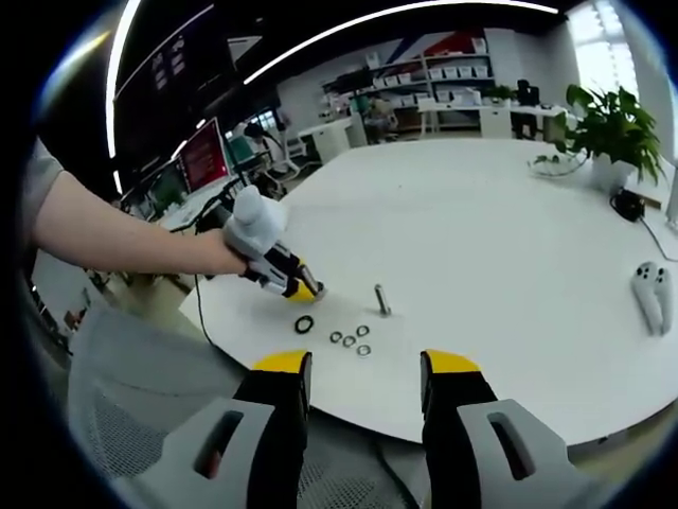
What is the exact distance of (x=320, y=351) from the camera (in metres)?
0.295

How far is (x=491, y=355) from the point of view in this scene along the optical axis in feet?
0.712

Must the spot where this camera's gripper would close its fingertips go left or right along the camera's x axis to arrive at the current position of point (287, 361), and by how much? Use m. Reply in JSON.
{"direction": "left", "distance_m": 0.043}

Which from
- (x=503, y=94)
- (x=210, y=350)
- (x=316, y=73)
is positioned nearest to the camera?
(x=210, y=350)

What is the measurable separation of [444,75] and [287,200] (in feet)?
17.611

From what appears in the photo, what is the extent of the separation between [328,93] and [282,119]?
1.466m

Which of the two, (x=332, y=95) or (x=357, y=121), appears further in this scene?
(x=332, y=95)

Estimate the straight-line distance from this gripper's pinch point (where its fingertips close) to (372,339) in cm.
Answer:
17.3

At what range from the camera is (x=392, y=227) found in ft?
1.586

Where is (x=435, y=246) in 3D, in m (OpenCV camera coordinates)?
(0.147, -0.014, 0.397)

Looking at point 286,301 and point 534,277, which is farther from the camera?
point 286,301

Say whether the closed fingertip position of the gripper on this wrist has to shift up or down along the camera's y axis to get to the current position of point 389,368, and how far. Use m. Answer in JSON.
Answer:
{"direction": "down", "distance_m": 0.086}

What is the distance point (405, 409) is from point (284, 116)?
660.4 centimetres

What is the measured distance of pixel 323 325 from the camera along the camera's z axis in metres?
0.332

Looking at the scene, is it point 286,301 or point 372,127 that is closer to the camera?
point 286,301

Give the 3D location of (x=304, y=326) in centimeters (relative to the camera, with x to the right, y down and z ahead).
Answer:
(-8.3, 11.5, 33.9)

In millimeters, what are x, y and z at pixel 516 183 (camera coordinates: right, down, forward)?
(450, -198, 493)

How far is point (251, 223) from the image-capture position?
230 millimetres

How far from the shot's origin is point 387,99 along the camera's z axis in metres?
4.727

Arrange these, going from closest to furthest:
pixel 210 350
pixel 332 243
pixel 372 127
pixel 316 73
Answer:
pixel 210 350, pixel 332 243, pixel 372 127, pixel 316 73

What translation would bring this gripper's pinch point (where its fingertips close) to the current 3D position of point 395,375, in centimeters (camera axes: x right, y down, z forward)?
(3.6, 9.1, 11.2)

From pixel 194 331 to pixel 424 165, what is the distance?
857 millimetres

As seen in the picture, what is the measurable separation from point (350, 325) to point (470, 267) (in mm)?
213

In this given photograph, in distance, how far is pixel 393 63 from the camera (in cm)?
402.2

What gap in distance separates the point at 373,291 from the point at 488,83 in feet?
18.604

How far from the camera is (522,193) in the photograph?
0.450 m

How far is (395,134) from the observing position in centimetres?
460.0
